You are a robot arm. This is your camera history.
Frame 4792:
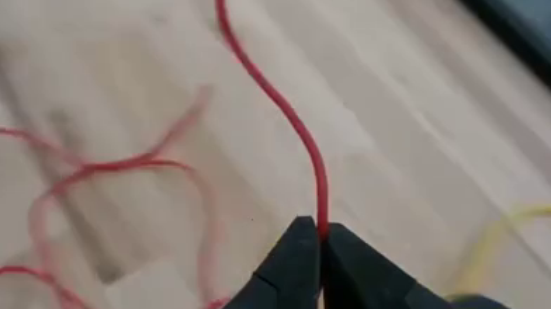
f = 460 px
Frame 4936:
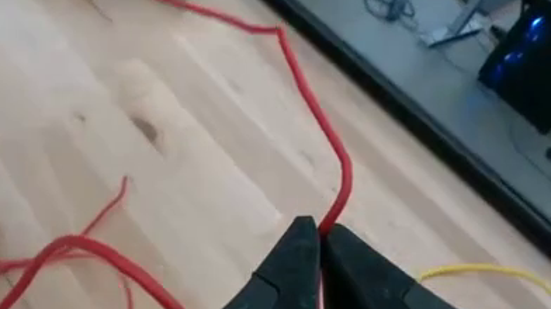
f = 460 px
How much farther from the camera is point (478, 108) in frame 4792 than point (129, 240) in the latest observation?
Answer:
7.3 centimetres
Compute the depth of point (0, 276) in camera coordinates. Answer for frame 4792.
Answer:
18.8 centimetres
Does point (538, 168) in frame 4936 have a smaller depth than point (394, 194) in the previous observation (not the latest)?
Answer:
nope
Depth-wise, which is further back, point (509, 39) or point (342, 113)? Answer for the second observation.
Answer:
point (509, 39)
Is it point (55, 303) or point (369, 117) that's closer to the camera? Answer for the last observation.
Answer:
point (55, 303)
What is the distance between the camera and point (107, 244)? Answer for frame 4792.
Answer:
20.7 centimetres
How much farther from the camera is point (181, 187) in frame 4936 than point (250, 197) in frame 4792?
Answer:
5.7 centimetres
